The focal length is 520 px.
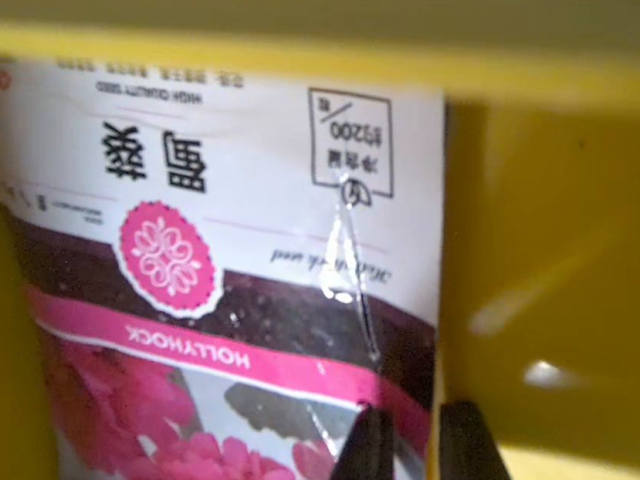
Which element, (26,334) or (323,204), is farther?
(26,334)

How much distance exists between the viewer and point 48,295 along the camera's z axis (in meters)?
0.119

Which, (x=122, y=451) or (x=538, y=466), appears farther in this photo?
(x=122, y=451)

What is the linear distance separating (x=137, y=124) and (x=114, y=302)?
0.036 meters

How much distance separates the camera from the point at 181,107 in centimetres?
8.5

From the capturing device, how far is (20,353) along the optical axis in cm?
12.7

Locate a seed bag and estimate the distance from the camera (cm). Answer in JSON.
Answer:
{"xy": [225, 231], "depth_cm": 9.3}

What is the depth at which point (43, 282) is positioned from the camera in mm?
117

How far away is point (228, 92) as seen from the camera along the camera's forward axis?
81mm

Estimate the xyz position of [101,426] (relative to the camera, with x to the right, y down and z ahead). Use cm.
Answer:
(-4.7, 3.7, 13.3)

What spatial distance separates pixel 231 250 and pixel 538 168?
0.173ft

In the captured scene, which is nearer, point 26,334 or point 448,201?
point 448,201

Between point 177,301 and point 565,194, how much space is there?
7.1cm

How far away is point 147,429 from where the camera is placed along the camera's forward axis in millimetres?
128

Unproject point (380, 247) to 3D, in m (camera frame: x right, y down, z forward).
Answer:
(0.010, 0.001, 0.084)

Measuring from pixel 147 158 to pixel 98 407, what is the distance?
63mm

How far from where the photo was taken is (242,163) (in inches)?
3.39

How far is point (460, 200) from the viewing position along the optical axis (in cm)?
8.3
